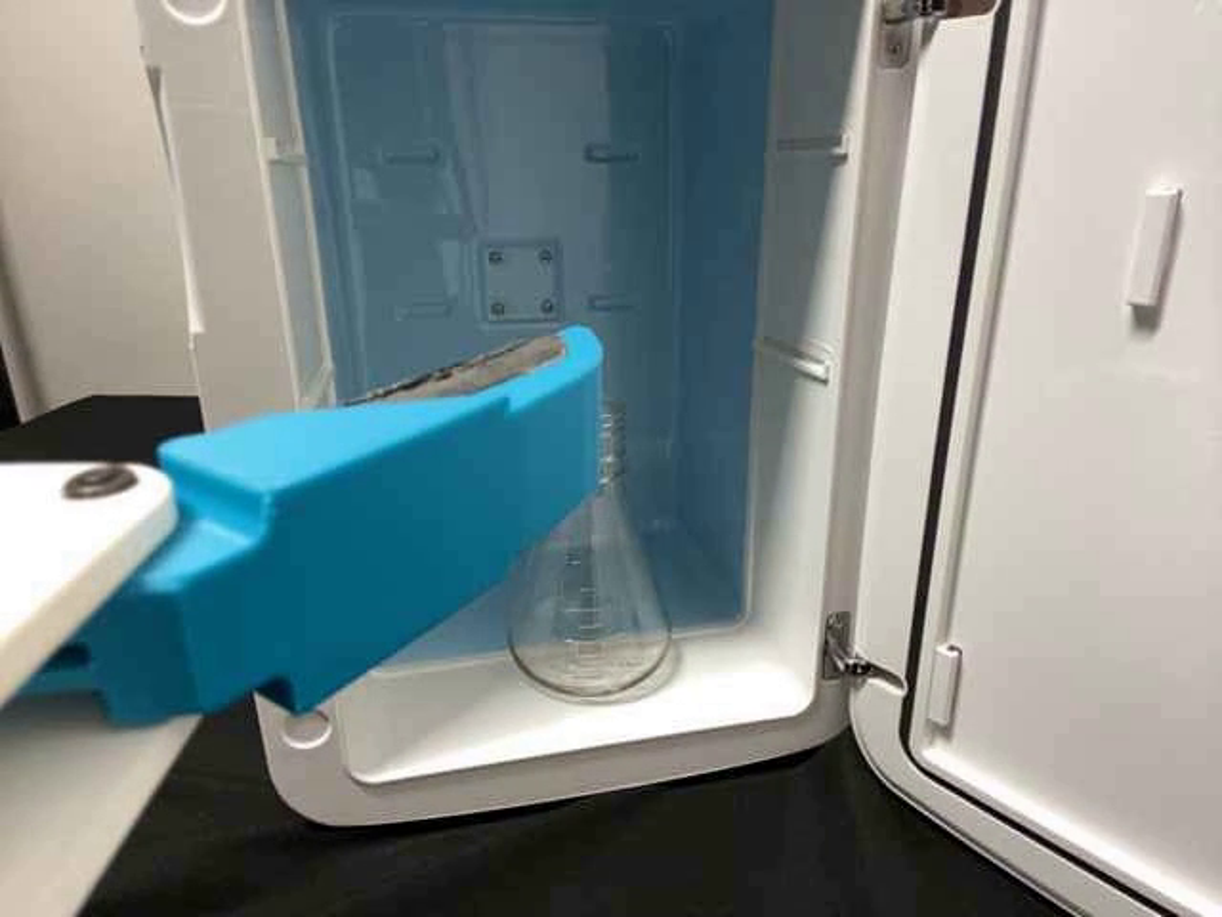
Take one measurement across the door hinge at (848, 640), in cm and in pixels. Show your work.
Actual span: about 2.7 cm
Edge pixels: (848, 614), (848, 675)
Apparent span = 675 - 614 = 61 px
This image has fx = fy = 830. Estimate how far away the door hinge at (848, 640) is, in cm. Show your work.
Distance from the camera = focal length * actual span / apparent span = 830 * 2.7 / 61 = 36.7 cm
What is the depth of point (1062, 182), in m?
0.267
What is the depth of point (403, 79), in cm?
45.0
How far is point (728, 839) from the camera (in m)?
0.350
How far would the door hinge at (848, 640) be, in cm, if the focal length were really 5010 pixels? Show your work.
Distance from the camera = focal length * actual span / apparent span = 5010 * 2.7 / 61 = 221.8 cm
